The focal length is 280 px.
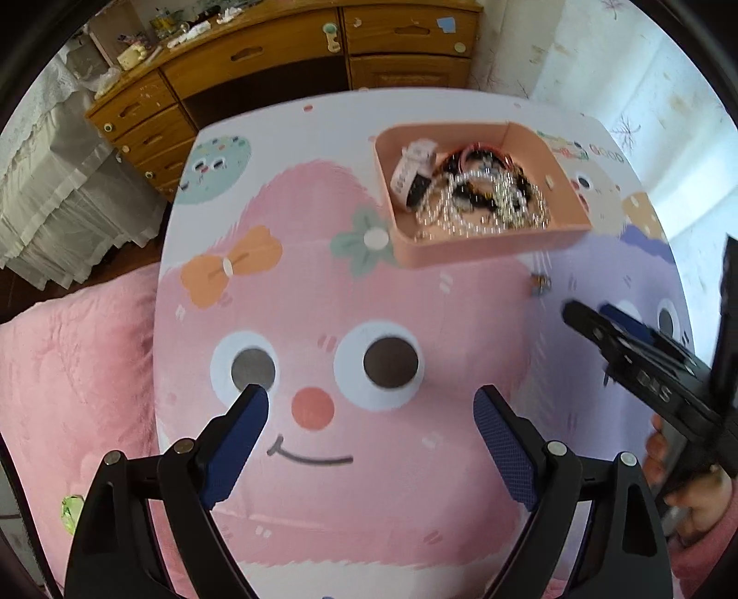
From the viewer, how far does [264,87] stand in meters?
0.709

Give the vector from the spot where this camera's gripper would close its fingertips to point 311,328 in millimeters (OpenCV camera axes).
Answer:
(-44, -22, 93)

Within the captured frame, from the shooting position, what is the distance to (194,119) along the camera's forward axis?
2.008ft

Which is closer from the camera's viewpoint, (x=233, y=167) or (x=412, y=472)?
(x=412, y=472)

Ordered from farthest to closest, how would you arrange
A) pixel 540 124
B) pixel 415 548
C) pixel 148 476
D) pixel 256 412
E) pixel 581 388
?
pixel 540 124
pixel 581 388
pixel 415 548
pixel 256 412
pixel 148 476

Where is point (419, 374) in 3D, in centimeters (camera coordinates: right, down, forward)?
(4.0, 4.7, 21.0)

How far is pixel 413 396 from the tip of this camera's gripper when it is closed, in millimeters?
88

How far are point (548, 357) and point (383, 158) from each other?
224mm

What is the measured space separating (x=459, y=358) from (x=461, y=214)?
12.7 centimetres

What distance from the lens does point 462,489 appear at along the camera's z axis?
0.185 metres

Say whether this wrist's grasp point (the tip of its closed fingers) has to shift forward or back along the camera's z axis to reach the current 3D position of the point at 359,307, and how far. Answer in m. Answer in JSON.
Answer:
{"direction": "forward", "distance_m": 0.095}

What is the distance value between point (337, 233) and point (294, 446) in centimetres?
18.3

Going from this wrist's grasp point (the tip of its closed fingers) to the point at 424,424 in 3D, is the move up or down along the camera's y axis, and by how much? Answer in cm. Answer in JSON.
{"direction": "down", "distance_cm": 5.0}

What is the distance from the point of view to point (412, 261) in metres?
0.215

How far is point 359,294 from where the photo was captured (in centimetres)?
22.9

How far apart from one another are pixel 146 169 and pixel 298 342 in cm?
106.8

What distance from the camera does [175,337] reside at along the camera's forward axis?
23.0 cm

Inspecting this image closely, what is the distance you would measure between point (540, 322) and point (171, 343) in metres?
0.340

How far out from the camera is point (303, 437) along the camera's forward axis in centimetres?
20.3

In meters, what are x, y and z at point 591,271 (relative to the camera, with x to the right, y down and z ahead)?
(0.227, -0.042, 0.221)

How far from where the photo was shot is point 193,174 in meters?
0.280

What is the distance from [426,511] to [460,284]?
0.618 ft

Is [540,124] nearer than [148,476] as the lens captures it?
No

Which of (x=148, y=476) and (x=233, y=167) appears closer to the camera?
(x=148, y=476)

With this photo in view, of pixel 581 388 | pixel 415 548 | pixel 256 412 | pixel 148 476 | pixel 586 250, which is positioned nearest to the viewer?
pixel 148 476

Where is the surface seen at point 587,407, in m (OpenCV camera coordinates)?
(0.200, 0.086, 0.191)

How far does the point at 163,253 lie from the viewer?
0.254 meters
